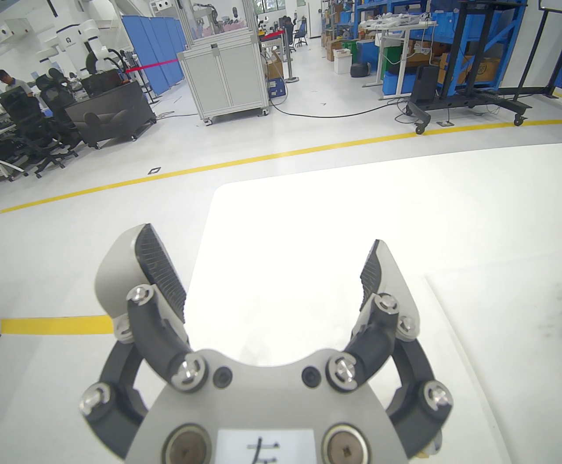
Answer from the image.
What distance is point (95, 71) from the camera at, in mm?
2552 mm
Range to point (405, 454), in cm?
4.4 cm
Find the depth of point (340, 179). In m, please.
0.419 m
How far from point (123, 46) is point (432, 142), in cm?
627.3 cm
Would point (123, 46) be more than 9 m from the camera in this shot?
No
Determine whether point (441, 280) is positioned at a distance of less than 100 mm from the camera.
No
